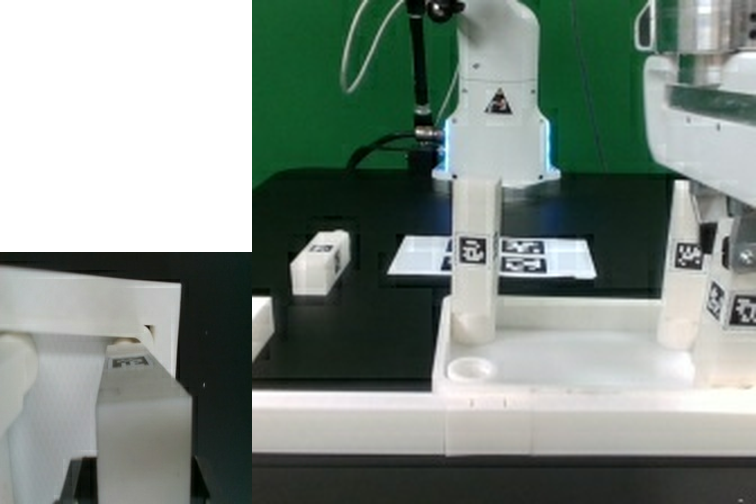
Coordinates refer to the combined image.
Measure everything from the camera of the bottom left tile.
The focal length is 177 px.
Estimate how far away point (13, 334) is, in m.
0.152
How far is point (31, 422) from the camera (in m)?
0.188
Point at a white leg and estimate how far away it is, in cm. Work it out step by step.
Location: (137, 421)
Opposite edges: (97, 423), (191, 423)
Size in the image = 191 − 97 = 94 px
Actual size ≈ 3.5 cm
Distance = focal length × actual size / size in the image = 177 × 3.5 / 94 = 6.6 cm
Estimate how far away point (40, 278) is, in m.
0.143
